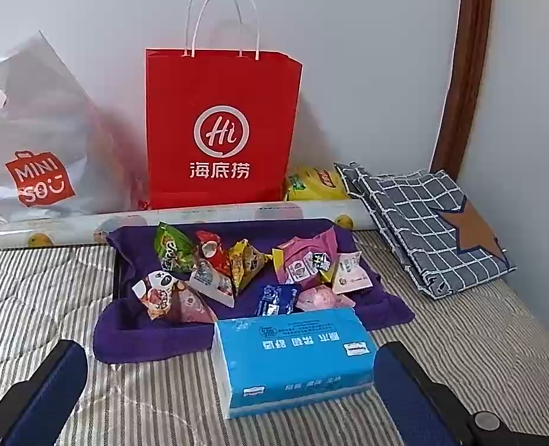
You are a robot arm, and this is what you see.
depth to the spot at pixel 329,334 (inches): 13.6
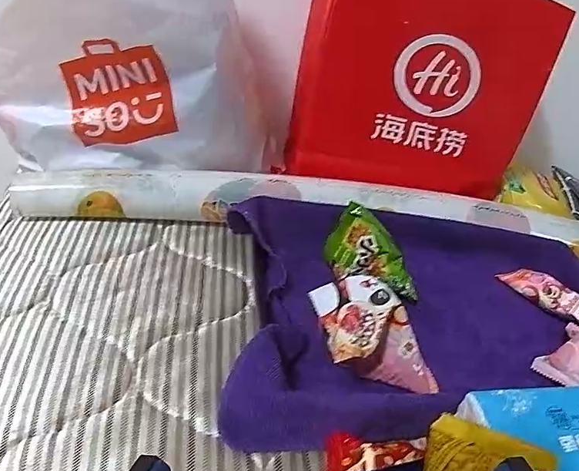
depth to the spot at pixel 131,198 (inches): 14.8
